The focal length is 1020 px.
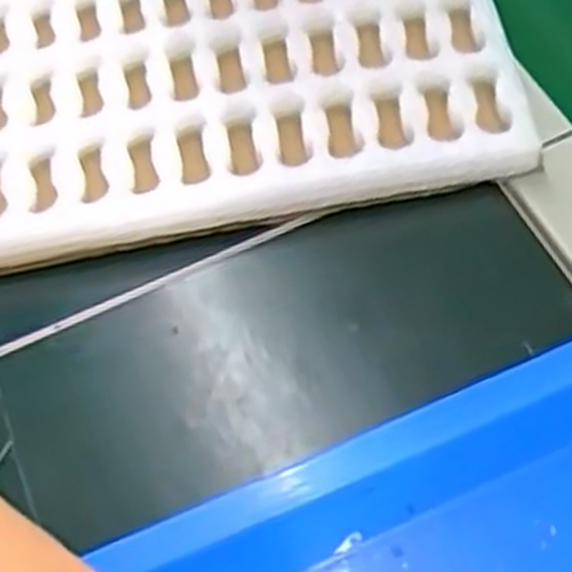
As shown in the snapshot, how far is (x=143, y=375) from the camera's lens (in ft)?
1.260

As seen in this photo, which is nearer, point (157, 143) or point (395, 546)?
point (395, 546)

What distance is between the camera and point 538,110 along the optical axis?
0.420 m

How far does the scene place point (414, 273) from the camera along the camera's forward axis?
0.405 metres

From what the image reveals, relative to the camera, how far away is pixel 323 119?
16.12 inches

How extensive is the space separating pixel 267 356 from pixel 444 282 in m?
0.077

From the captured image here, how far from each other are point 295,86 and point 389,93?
0.129 ft

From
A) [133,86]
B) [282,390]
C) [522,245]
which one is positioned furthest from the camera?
[133,86]

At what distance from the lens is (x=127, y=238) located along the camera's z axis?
0.402 meters

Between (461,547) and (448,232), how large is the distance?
0.134 meters

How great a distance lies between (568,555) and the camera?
0.334m

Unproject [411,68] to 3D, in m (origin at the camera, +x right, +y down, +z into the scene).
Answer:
(0.052, -0.091, 0.420)

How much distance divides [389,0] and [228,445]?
0.676ft

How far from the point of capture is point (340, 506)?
1.081ft

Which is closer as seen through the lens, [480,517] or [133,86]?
[480,517]

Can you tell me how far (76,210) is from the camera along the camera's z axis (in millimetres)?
397

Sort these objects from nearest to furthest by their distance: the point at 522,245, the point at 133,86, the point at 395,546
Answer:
1. the point at 395,546
2. the point at 522,245
3. the point at 133,86

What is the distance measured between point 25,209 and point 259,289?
0.097m

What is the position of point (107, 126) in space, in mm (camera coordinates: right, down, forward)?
(-73, -65, 415)

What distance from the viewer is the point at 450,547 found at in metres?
0.338

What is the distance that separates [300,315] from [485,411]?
0.287ft

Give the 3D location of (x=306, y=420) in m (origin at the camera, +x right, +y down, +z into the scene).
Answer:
(0.007, 0.048, 0.370)

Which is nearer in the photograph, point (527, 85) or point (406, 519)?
point (406, 519)
